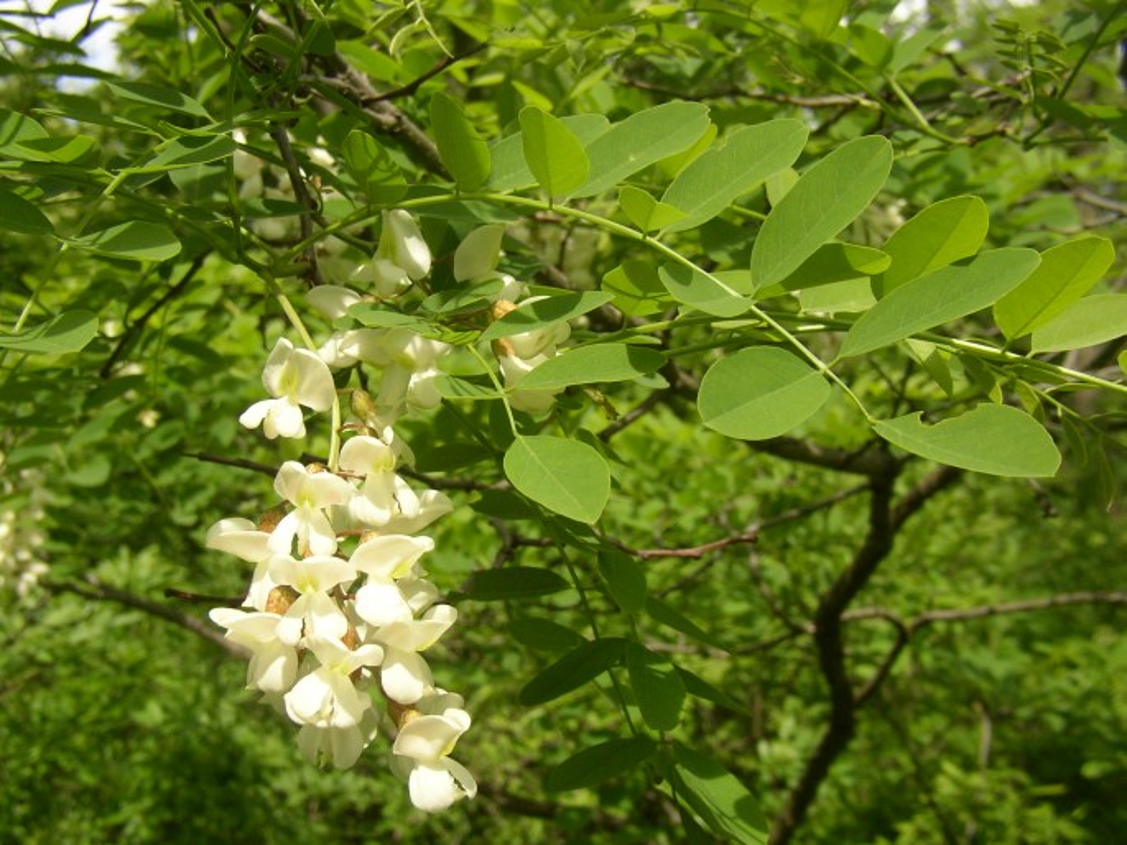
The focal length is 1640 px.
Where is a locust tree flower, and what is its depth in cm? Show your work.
Pixel: (435, 753)
Endpoints: (433, 811), (436, 694)
Apparent span = sqrt((436 - 433)**2 + (811 - 694)**2) = 117 px
True span ~ 2.2 cm
Depth = focal length * true span / apparent span = 1640 * 2.2 / 117 = 30.8 cm
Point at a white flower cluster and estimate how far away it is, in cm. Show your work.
Pixel: (351, 556)
Endpoints: (356, 758), (385, 216)
Apparent span = sqrt((385 - 356)**2 + (758 - 216)**2) = 543 px
True span ~ 10.3 cm
Depth = focal length * true span / apparent span = 1640 * 10.3 / 543 = 31.1 cm
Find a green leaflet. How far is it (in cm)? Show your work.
Pixel: (940, 298)
Endpoints: (841, 347), (1035, 253)
Apparent span = sqrt((1035 - 841)**2 + (347 - 253)**2) = 216 px
True span ~ 4.1 cm
Depth = focal length * true span / apparent span = 1640 * 4.1 / 216 = 31.1 cm
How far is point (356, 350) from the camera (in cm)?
33.2
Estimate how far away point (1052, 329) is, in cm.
33.8
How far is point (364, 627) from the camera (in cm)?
30.9
